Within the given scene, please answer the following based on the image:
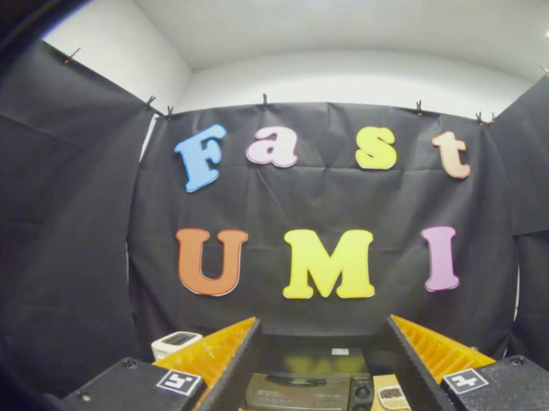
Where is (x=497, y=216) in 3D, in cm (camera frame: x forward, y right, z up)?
(76.6, 100.2, -3.2)

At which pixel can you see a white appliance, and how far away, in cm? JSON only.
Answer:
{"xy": [176, 343], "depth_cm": 65.5}

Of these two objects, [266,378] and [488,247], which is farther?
[488,247]

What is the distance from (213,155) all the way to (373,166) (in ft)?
2.40

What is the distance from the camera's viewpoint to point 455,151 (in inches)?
36.55

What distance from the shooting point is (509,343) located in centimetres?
53.8

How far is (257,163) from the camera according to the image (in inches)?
42.28

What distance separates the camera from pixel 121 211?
3.108 feet

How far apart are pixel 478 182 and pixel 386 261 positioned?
642mm

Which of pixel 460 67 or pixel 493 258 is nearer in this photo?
pixel 493 258

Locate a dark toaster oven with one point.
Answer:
[308, 387]

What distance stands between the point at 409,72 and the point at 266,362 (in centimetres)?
229.9

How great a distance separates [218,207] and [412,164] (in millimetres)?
884

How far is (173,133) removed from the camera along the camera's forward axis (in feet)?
4.01

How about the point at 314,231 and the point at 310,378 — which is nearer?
the point at 310,378

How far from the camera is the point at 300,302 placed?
84.1 centimetres

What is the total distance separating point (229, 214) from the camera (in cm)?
100.5

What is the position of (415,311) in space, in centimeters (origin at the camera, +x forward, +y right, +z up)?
(73.5, 52.4, -46.6)

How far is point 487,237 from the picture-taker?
761 millimetres
